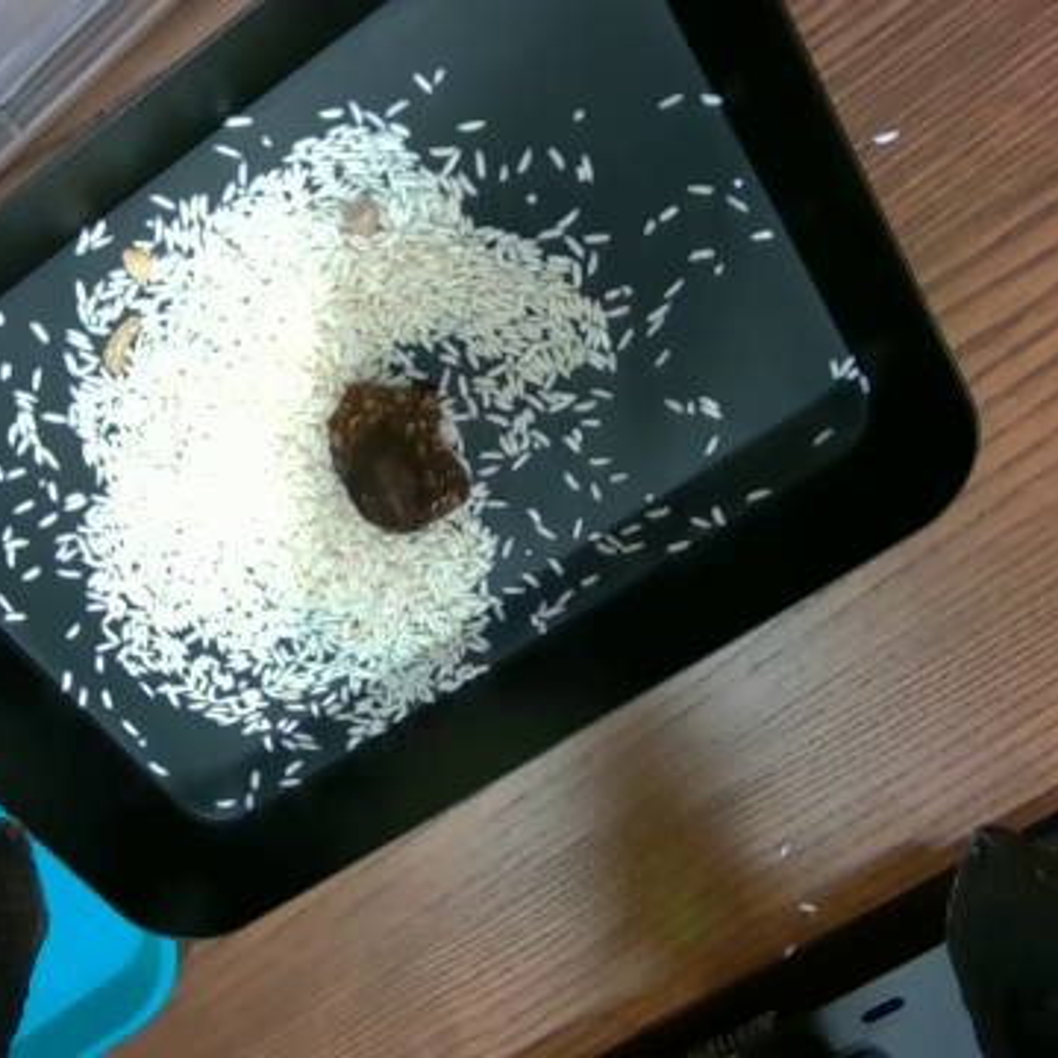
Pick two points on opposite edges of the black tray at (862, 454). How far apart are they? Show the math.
Actual span ≈ 19.5 cm
Edges: (142, 96), (530, 754)
Span in pixels = √((530 - 142)² + (754 - 96)²) = 764 px
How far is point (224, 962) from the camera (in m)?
0.341
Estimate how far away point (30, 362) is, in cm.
25.3
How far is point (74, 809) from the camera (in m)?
0.282
